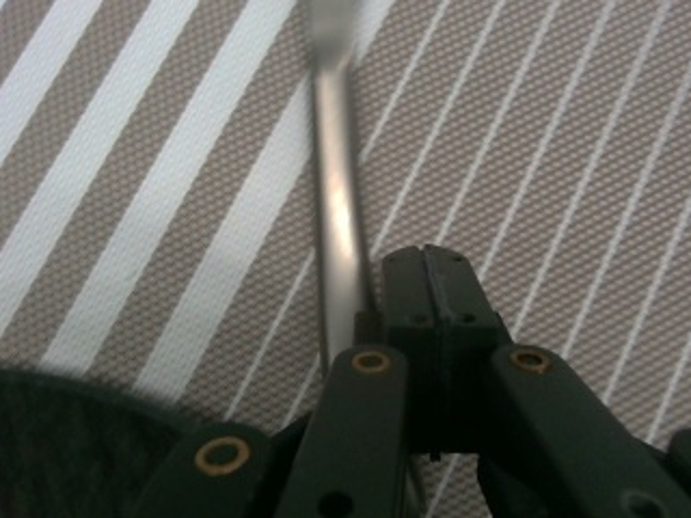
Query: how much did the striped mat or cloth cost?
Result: Can't tell from a photo
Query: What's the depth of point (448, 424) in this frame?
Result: About 78 mm
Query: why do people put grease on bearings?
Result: It cuts friction and wear so the parts turn smoothly.
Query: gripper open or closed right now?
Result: Looks closed
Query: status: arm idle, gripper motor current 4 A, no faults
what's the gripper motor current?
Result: 4 A
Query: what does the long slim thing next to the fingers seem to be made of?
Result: Shiny metal
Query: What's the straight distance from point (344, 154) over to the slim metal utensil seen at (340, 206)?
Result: About 13 mm
